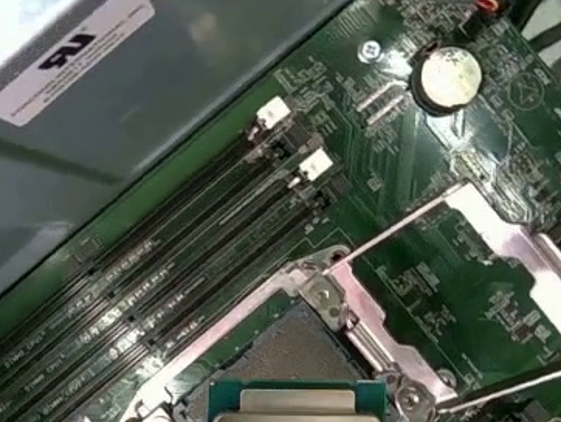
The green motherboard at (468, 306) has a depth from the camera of 21.2 centimetres.
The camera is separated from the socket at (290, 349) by 20.5 centimetres.
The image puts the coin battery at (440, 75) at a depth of 20.7 centimetres.
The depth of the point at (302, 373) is 20.6 centimetres.
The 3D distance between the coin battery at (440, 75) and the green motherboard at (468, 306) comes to 7.9 centimetres.
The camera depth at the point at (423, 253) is 21.2 centimetres.
